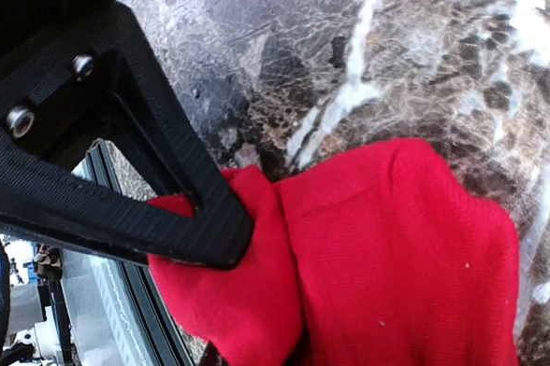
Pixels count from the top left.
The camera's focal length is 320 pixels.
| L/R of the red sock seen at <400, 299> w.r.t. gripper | right |
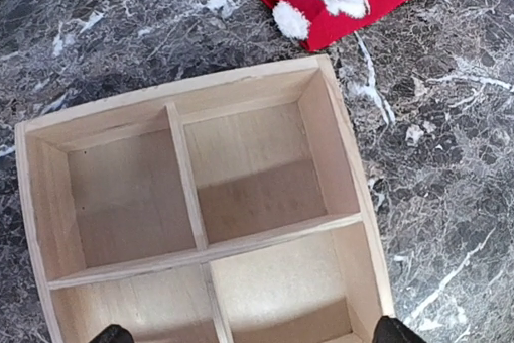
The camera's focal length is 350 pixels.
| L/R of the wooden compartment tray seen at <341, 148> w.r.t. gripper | right |
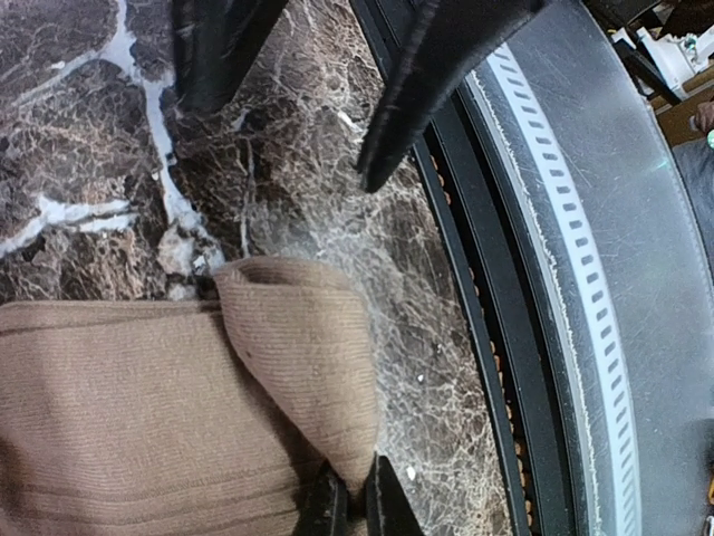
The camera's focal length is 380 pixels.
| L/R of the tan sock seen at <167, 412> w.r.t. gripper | left |
